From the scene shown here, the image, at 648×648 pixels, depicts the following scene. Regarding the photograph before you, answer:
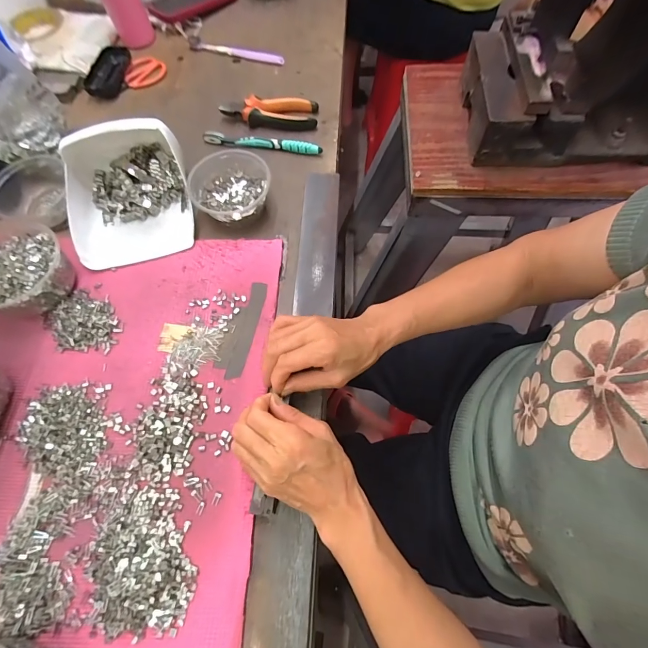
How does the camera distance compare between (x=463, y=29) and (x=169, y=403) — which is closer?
(x=169, y=403)

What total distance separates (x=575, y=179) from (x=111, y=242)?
0.686m

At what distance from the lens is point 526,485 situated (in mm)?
308

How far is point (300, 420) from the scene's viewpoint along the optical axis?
0.342 metres

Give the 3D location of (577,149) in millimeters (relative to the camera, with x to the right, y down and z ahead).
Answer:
(379, -261, 536)

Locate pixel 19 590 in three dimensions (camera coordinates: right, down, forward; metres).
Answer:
(-0.277, 0.243, 0.326)

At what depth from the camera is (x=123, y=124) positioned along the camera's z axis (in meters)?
0.456

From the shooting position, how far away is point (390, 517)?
542mm

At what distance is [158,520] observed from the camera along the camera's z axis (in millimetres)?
348

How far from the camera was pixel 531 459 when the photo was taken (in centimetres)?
31.3

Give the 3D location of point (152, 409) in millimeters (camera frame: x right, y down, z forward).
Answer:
(-185, 93, 388)

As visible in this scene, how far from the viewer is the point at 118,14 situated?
62.1 cm

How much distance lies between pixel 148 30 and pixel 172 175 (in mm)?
367

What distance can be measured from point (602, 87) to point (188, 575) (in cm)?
76.0

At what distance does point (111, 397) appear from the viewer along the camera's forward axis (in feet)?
1.309

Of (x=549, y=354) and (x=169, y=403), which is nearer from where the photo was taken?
(x=549, y=354)

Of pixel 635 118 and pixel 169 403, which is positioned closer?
pixel 169 403

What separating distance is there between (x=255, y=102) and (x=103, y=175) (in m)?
0.252

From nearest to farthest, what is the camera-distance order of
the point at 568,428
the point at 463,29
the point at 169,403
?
the point at 568,428
the point at 169,403
the point at 463,29

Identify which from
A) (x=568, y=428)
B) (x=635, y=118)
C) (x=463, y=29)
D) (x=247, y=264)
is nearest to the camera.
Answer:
(x=568, y=428)

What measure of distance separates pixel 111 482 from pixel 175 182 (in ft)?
1.286

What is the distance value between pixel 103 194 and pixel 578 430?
2.027ft

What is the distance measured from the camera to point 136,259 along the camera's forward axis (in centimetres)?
47.2
